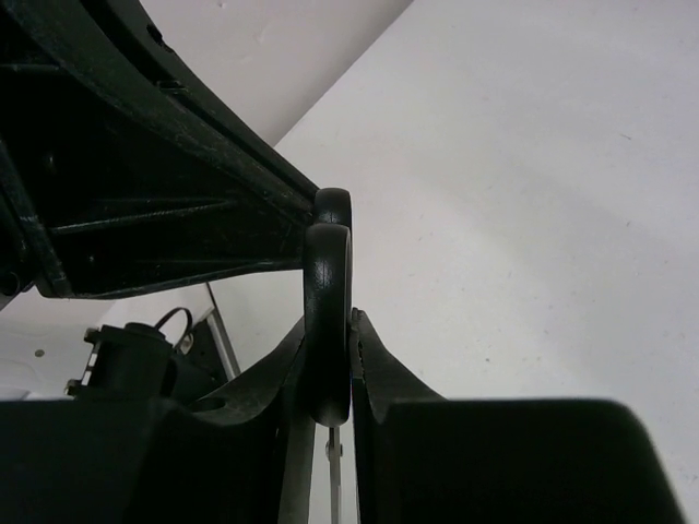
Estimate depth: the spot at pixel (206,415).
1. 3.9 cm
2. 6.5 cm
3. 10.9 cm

2

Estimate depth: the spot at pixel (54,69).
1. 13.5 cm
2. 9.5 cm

2

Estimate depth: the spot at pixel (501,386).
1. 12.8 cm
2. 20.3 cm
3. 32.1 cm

3

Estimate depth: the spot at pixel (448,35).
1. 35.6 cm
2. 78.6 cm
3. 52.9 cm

3

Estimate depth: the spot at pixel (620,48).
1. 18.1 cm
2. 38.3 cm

2

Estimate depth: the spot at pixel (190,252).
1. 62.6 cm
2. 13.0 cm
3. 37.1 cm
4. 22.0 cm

2

